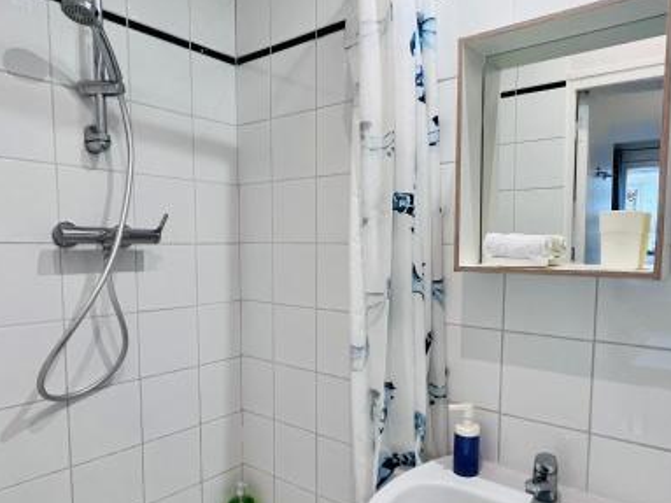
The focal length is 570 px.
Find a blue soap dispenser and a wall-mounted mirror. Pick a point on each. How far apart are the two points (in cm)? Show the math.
Blue soap dispenser: at (466, 442), depth ≈ 117.0 cm
Wall-mounted mirror: at (568, 141), depth ≈ 109.4 cm
Offset in the image plane ≈ 62.2 cm
Depth offset = 117.0 - 109.4 = 7.6 cm
Straight-line distance = √(offset in the image plane² + depth offset²) = √(62.2² + 7.6²) = 62.7 cm
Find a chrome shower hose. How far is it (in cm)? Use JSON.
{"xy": [95, 295], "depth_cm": 124.4}
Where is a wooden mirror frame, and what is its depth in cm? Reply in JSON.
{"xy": [475, 142], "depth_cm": 117.5}
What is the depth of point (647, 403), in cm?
104.5
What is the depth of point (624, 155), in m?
1.023
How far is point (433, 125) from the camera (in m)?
1.211
